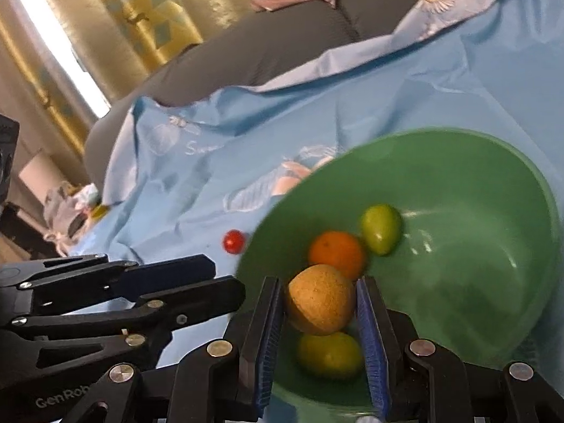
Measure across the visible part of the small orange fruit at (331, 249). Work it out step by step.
Real size: about 4.6 cm
Edges: (312, 241), (365, 263)
Size in pixels = sqrt((365 - 312)^2 + (263 - 241)^2) = 57 px
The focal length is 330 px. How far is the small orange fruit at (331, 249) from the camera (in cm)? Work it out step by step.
Depth = focal length * real size / size in pixels = 330 * 4.6 / 57 = 26.6 cm
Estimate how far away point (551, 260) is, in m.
0.12
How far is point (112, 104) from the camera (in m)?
1.00
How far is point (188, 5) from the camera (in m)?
0.92
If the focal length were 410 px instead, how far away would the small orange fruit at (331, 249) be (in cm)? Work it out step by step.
Depth = focal length * real size / size in pixels = 410 * 4.6 / 57 = 33.1 cm
